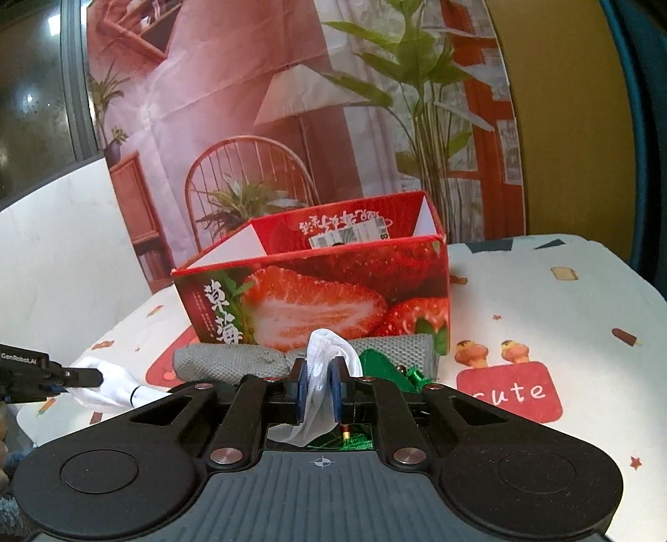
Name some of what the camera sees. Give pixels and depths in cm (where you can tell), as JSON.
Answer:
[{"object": "open red strawberry box", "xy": [317, 300], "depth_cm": 30.0}, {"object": "green tasselled pouch", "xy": [381, 371]}, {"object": "grey knitted cloth", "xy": [233, 360], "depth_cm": 32.2}]

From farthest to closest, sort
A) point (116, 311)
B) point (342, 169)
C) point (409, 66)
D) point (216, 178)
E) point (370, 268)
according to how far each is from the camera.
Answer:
point (116, 311) → point (216, 178) → point (342, 169) → point (409, 66) → point (370, 268)

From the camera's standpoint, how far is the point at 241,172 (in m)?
0.748

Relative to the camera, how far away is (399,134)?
60.4cm

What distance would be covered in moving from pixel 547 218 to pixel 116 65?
133.0 centimetres

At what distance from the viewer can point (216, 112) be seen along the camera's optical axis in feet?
2.242

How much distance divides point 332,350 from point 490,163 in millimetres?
649

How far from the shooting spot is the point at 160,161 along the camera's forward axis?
31.25 inches

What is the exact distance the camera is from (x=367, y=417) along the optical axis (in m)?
0.089

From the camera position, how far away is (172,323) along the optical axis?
1.717ft

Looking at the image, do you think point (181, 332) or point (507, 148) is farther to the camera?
point (507, 148)

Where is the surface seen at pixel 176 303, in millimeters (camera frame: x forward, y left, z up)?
(614, 300, -26)

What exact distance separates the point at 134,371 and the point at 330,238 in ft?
1.221

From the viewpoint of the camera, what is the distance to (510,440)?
0.180 ft

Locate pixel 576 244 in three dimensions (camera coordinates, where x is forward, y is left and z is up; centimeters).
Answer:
(41.8, -46.8, 8.4)

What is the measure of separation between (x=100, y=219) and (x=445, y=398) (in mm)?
1359

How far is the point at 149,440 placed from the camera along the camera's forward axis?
0.056 m

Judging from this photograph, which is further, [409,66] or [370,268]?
[409,66]
